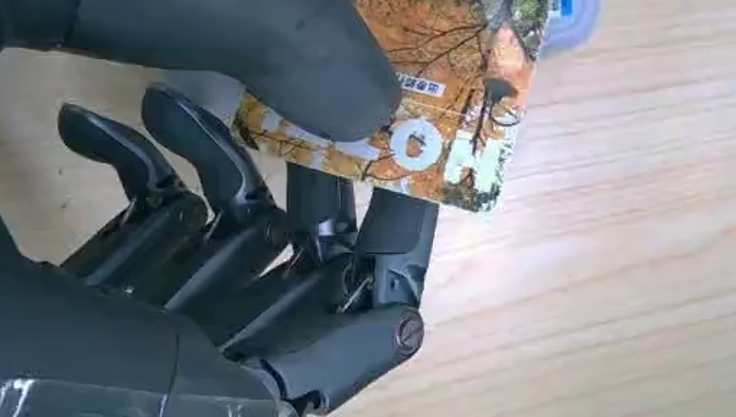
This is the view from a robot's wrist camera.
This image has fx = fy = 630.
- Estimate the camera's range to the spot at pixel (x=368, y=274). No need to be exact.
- approximately 14 cm
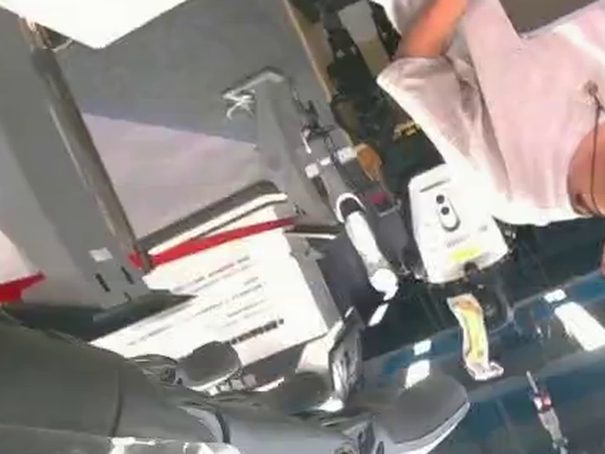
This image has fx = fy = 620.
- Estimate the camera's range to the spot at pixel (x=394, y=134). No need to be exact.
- approximately 216 cm
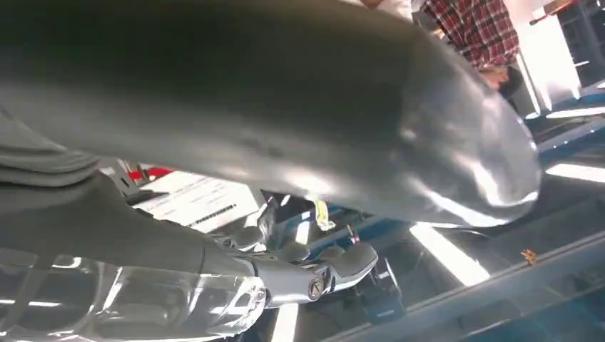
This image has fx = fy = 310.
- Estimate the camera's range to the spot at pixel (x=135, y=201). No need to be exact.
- approximately 125 cm
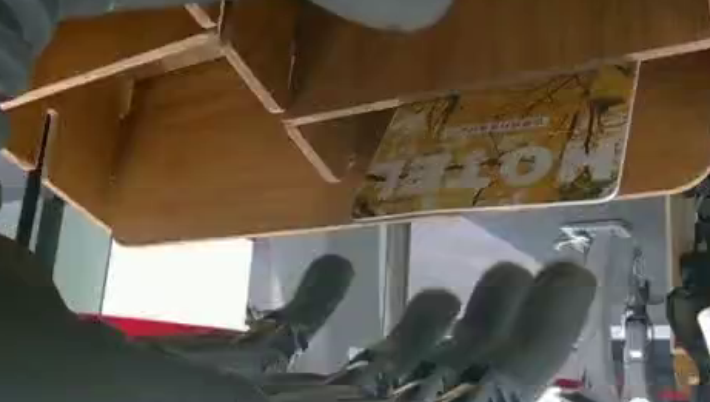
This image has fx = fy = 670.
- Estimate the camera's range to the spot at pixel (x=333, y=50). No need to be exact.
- approximately 16 cm
